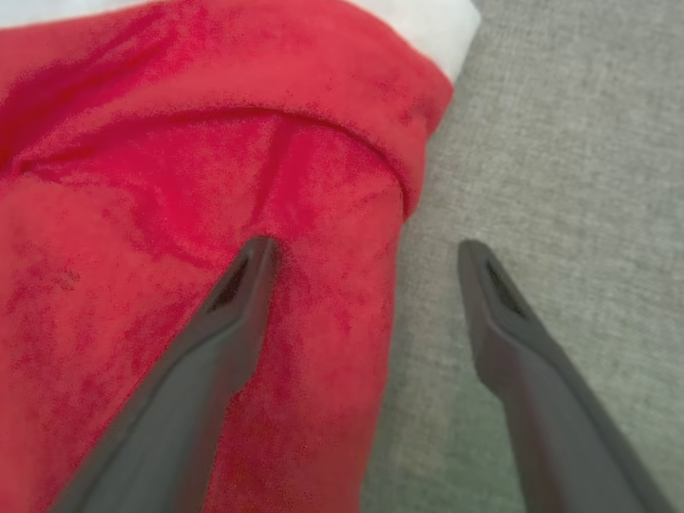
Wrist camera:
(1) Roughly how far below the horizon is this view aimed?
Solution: 78°
